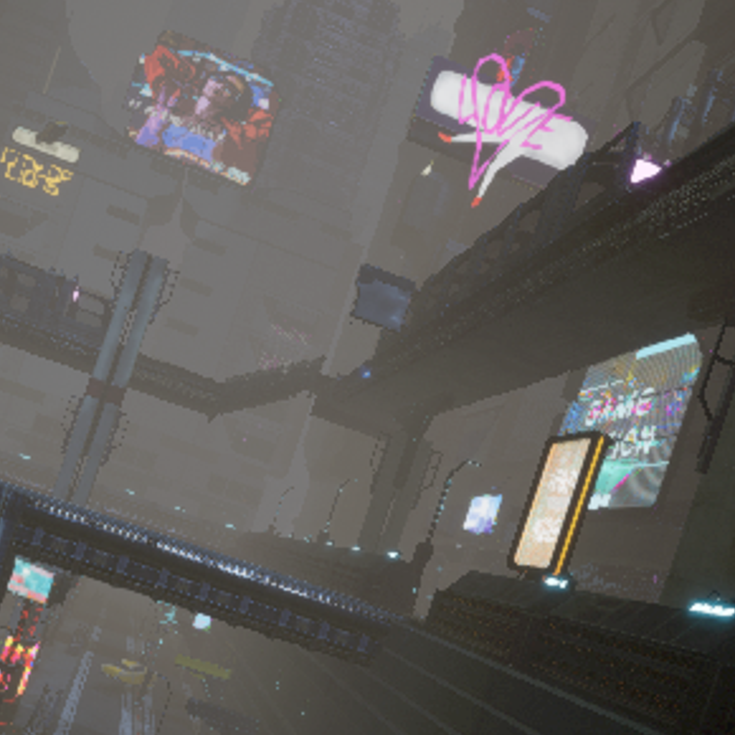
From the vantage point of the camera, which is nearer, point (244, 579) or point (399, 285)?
point (244, 579)

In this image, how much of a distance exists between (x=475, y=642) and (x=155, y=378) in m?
32.9

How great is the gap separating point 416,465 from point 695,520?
85.0 feet

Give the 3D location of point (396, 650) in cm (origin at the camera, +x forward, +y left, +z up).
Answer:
(2413, -89, -865)

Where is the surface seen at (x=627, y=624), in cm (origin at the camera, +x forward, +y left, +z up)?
(1580, -484, -496)

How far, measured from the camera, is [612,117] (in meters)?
69.8

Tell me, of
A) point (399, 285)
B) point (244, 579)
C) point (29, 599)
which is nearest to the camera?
point (244, 579)

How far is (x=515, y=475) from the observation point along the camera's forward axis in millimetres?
62267

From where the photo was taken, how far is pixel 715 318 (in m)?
24.3

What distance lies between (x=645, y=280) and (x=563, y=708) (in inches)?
537

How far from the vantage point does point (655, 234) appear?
2268 centimetres

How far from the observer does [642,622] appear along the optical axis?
15586mm

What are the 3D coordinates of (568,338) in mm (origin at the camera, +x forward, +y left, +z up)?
(30936, -6767, 679)

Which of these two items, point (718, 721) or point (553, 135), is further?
point (553, 135)

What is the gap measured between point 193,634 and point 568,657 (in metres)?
53.3

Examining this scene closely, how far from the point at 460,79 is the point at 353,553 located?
44.9 m

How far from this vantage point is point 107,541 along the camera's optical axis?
23.1 metres

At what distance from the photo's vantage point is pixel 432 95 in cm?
6864

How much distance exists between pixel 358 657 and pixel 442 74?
2120 inches

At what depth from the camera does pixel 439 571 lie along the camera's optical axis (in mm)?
64163

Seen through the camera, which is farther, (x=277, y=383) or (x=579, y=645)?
(x=277, y=383)

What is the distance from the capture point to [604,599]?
17406mm

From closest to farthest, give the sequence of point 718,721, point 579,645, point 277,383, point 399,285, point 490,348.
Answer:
point 718,721, point 579,645, point 490,348, point 399,285, point 277,383
